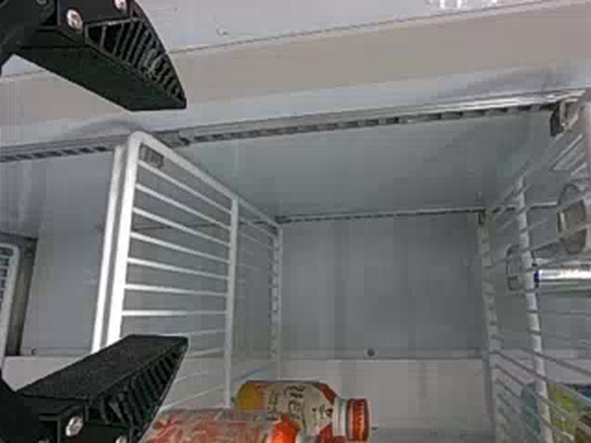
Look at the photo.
Measured from the camera, the point at (x=327, y=174) is 15 in away.
Of the point at (x=569, y=248) and the point at (x=65, y=157), nearest the camera position is the point at (x=569, y=248).
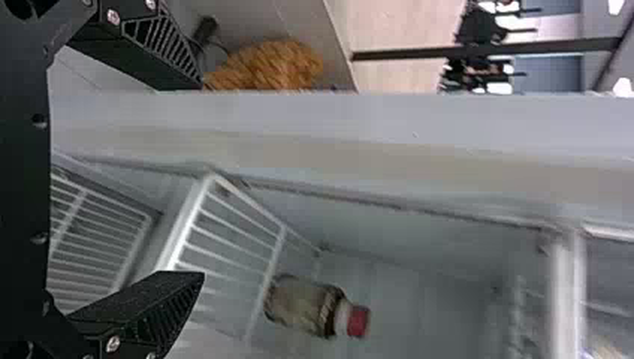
Measured from the camera, the point at (x=344, y=53) is 46 in away.
Of the point at (x=160, y=121) and the point at (x=453, y=151), nearest the camera position is the point at (x=453, y=151).
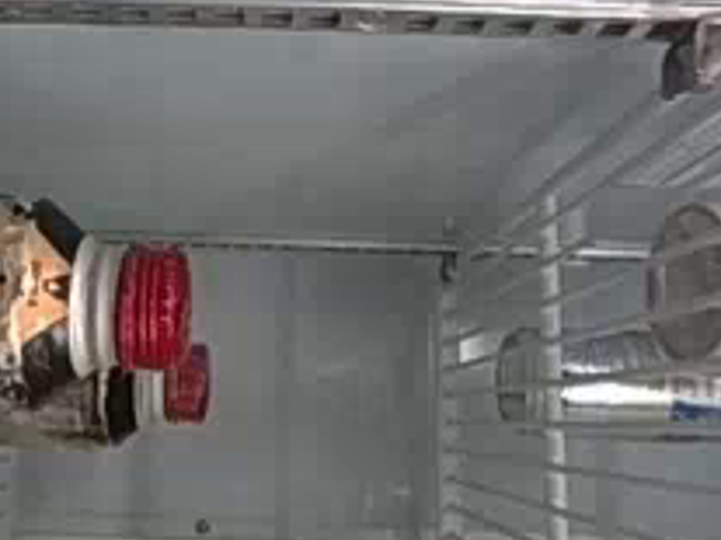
Measured from the camera, the point at (x=541, y=36) is 9 in away.
Of the point at (x=134, y=384) and the point at (x=381, y=395), nearest the camera position is the point at (x=134, y=384).
